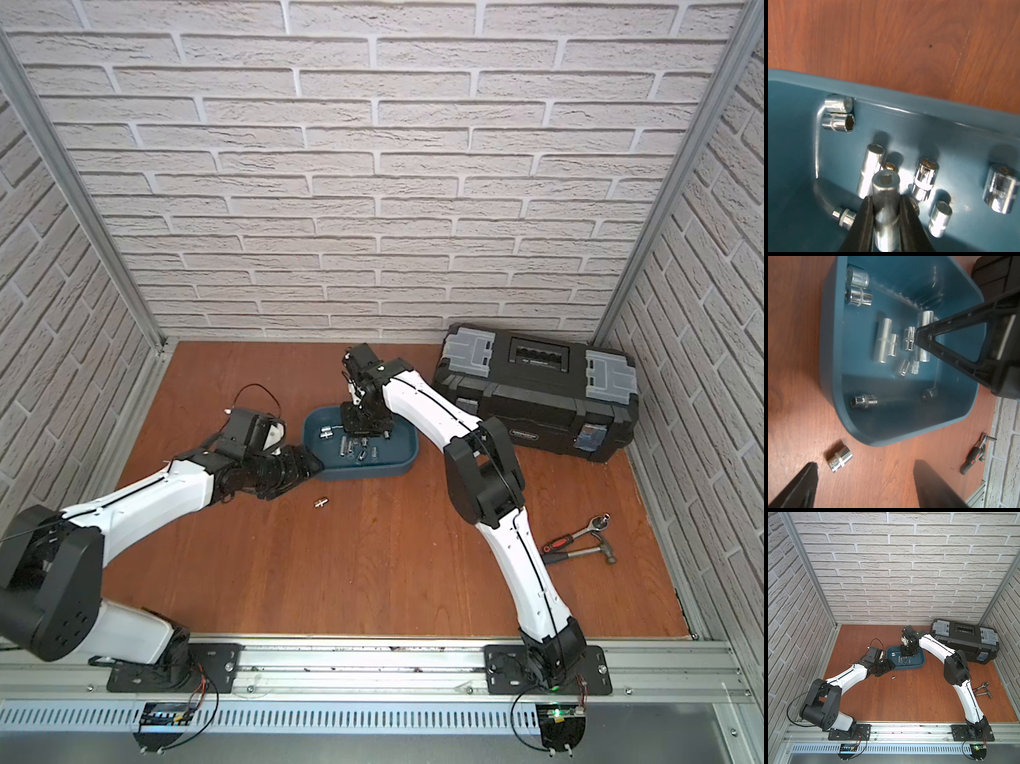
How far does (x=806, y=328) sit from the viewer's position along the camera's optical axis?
117 mm

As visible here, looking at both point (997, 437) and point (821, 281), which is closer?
point (821, 281)

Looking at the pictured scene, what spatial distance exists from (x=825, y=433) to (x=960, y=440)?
0.380m

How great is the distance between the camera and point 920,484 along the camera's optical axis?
0.288ft

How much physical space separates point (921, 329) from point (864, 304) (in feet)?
0.225

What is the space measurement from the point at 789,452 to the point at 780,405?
0.044 metres

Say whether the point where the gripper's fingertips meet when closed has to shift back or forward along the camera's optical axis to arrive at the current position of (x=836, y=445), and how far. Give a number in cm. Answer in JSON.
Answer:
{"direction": "forward", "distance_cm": 5.9}

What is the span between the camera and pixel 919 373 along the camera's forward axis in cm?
24.4

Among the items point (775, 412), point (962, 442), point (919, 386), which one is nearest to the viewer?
point (775, 412)

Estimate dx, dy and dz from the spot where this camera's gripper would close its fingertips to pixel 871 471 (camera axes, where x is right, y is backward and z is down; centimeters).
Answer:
(-1.4, -10.3, 6.7)

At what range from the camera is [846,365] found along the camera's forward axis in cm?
14.7

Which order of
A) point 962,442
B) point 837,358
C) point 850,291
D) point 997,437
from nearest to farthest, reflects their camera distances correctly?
point 837,358 → point 850,291 → point 962,442 → point 997,437

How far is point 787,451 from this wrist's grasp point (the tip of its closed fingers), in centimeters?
8.5

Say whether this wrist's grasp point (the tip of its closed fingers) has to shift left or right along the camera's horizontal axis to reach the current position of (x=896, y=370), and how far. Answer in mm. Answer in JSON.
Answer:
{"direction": "right", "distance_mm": 20}

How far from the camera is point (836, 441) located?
0.151 metres

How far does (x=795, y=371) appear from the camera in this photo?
0.375 feet

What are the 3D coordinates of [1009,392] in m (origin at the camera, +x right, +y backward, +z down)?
(0.083, -0.121, 0.007)

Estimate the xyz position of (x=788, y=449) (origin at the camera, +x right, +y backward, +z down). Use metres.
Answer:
(-0.099, -0.115, 0.060)

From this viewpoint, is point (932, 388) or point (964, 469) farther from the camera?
point (964, 469)

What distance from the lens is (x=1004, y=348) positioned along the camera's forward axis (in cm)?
12.0

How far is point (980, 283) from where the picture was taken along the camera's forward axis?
32.0cm

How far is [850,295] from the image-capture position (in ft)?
0.426

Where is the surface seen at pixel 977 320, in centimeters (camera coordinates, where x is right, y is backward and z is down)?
(6.8, -13.5, -4.8)

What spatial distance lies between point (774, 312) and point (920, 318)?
6.62 inches

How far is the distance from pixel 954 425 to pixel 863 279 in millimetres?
356

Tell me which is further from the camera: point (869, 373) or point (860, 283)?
point (869, 373)

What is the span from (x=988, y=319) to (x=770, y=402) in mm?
191
